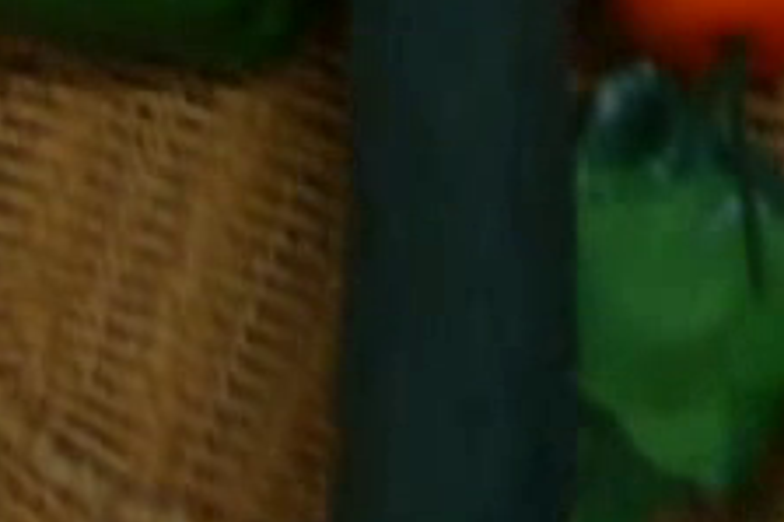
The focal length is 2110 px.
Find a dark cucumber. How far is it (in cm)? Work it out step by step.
Pixel: (460, 415)
Edge pixels: (349, 306), (573, 313)
Apparent size = √((573 − 349)² + (313 − 306)²) = 224 px
Real size ≈ 3.3 cm
Depth = focal length × real size / apparent size = 2110 × 3.3 / 224 = 31.1 cm
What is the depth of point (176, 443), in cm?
38.7
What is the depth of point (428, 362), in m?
0.30
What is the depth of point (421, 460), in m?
0.30
